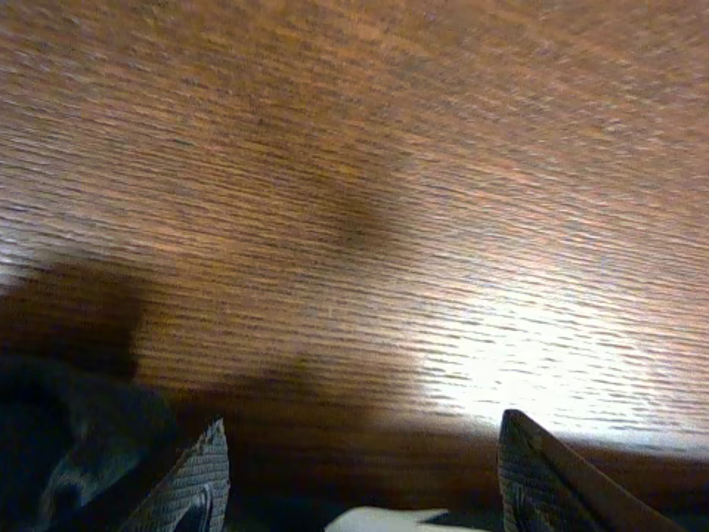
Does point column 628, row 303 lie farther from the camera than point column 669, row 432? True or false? False.
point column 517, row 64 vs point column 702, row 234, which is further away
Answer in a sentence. The farther one is point column 702, row 234.
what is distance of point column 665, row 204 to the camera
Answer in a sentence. The camera is 11.7 centimetres from point column 665, row 204.
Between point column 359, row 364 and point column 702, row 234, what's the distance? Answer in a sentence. I'd say 9.5 centimetres.
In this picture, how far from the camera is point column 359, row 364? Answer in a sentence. Point column 359, row 364 sits about 12.2 centimetres away.
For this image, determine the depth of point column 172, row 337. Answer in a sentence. The camera is 11.2 centimetres from point column 172, row 337.
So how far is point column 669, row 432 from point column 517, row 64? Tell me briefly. ~12.4 centimetres
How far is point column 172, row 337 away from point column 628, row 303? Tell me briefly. Straight line: 11.7 centimetres.
